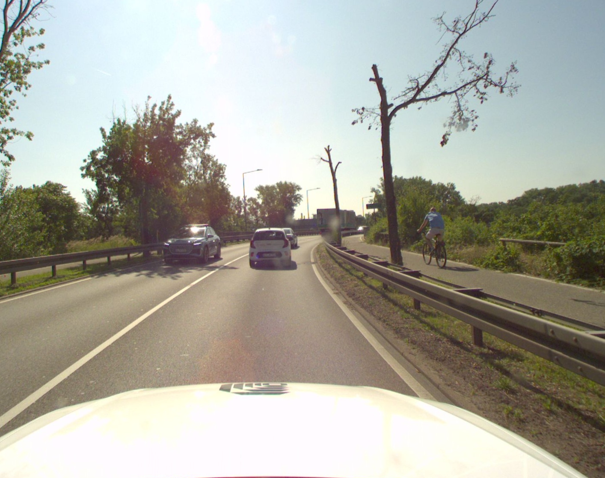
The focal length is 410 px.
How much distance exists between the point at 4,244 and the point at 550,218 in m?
21.6

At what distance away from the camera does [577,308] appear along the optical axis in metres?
6.90

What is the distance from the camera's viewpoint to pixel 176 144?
2155 centimetres

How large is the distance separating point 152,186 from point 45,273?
33.6 ft

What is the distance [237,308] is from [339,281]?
3833 mm

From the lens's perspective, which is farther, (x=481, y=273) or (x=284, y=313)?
(x=481, y=273)

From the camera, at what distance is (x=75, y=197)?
26.8 metres

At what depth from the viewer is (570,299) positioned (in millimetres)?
7536

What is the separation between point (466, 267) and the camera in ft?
40.8

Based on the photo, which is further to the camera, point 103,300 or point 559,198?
point 559,198

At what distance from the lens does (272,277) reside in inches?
495

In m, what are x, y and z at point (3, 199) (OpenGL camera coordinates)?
(-14.25, 1.83, -17.91)

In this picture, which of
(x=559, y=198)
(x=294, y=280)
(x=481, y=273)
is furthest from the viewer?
(x=559, y=198)

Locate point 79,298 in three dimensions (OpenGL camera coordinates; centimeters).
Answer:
(-493, -131, -857)

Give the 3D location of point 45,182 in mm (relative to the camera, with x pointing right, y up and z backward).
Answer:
(-18573, 3940, -27482)

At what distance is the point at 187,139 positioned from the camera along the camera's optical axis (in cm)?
2215

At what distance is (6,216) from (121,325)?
16.2m

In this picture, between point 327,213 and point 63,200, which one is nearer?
point 63,200

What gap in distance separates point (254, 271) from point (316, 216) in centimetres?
4027

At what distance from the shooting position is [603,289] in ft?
26.8

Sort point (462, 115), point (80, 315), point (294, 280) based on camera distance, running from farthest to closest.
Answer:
point (294, 280) → point (462, 115) → point (80, 315)

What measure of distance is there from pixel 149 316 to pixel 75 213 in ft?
82.1

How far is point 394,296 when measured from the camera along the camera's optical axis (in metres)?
8.05
